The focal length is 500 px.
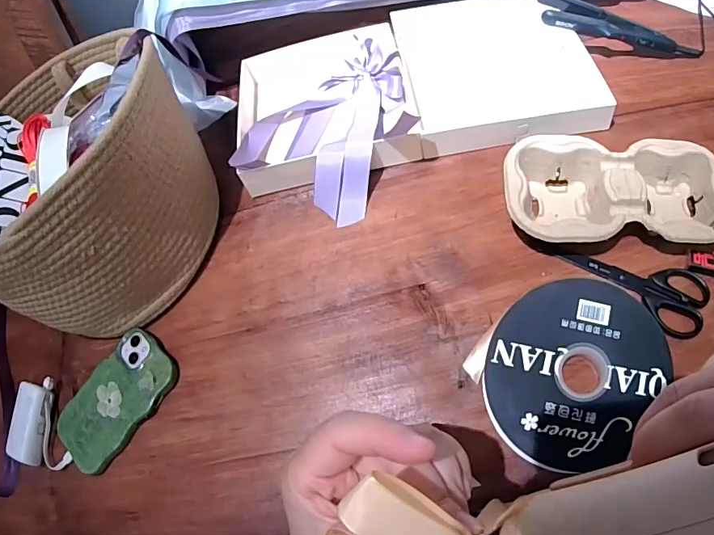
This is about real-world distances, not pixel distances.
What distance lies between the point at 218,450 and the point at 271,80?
0.422m

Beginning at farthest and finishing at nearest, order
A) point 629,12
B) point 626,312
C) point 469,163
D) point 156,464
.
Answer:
point 629,12 → point 469,163 → point 156,464 → point 626,312

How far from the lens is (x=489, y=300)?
1.340 ft

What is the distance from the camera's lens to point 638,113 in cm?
46.1

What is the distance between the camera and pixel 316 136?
52.5 cm

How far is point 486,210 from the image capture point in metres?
0.443

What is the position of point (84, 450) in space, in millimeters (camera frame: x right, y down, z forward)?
(-269, 176, 411)

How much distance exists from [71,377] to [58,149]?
248 mm

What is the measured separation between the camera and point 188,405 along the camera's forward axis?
42.3 cm

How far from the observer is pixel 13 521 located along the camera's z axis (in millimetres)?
411

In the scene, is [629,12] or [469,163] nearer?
[469,163]

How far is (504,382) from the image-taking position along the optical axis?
354 mm

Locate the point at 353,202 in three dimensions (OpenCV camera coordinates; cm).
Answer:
(-0.3, -6.1, 46.5)

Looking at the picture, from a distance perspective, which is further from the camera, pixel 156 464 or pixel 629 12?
pixel 629 12

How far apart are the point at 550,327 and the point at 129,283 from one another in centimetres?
35.6

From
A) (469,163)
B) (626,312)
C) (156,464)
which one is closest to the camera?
(626,312)

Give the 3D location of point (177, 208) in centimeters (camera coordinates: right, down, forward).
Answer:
(-16.3, -5.3, 42.8)

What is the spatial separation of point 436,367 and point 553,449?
0.116 m

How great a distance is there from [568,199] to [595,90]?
123mm

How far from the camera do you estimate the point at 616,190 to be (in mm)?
380

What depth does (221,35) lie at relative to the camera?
1.767ft

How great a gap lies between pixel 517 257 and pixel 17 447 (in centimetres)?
53.9
